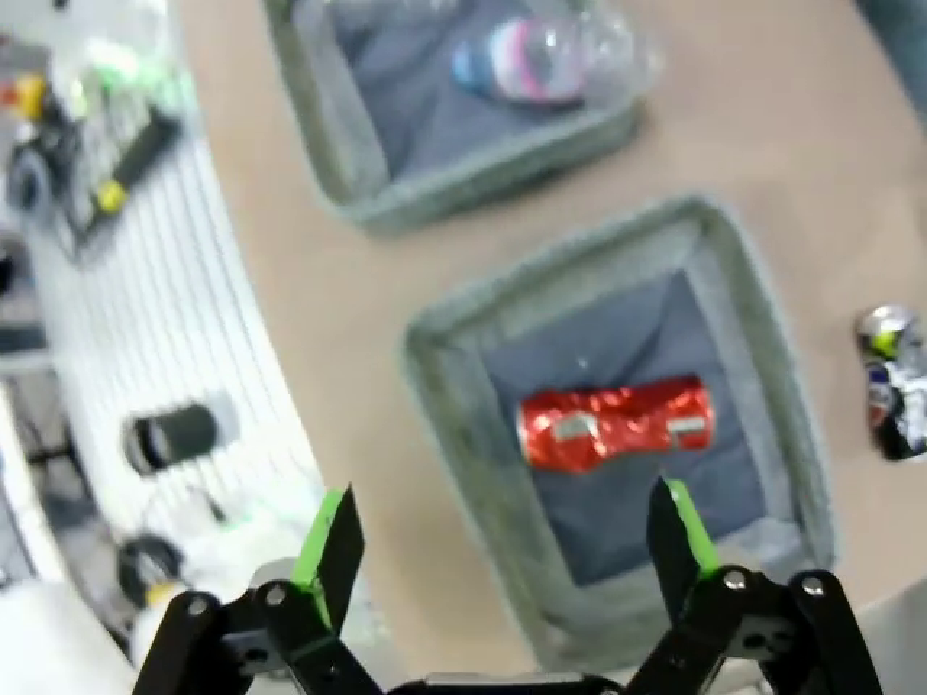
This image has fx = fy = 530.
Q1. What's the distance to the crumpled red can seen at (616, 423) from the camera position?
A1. 0.325 metres

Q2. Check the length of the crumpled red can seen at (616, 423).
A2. 0.127 metres

